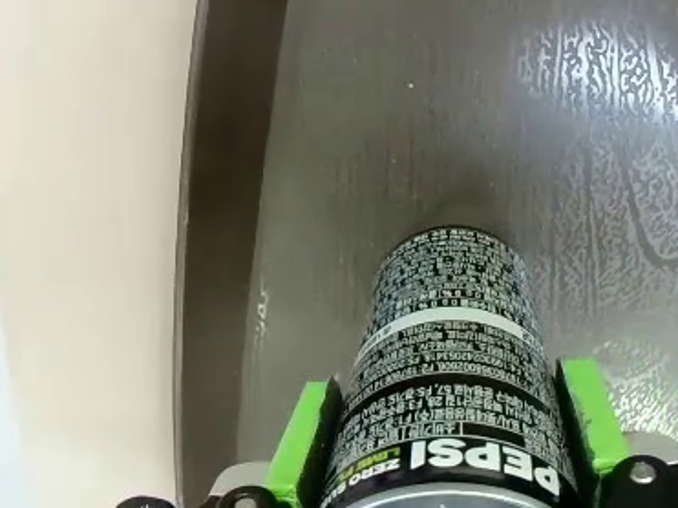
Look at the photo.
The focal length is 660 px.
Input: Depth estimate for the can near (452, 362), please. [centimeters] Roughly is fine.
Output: Approx. 13cm
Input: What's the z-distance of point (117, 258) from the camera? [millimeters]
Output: Approx. 237mm
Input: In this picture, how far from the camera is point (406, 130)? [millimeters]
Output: Approx. 197mm
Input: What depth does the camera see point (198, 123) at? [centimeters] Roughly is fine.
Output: Approx. 18cm
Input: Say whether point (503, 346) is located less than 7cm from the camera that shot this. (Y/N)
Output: N
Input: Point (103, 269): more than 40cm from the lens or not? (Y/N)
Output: N
